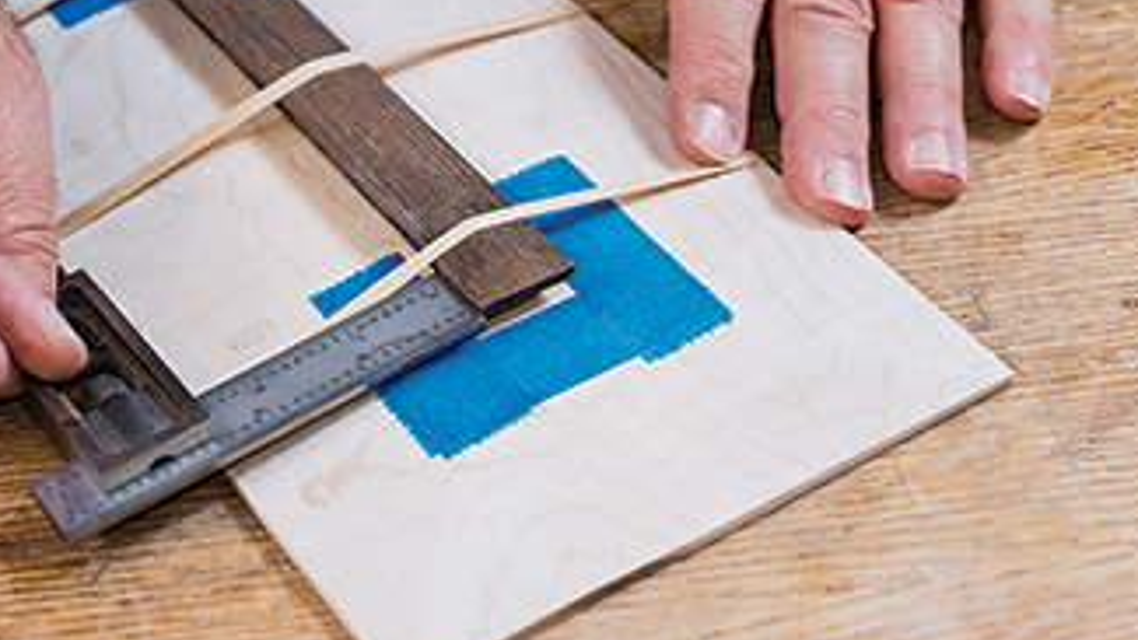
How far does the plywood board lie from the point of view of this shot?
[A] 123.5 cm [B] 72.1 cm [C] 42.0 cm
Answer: C
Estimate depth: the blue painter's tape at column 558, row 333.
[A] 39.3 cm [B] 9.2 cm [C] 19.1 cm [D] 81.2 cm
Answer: A
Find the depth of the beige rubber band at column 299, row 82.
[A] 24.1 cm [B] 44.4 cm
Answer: B
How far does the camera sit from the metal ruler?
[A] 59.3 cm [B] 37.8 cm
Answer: B
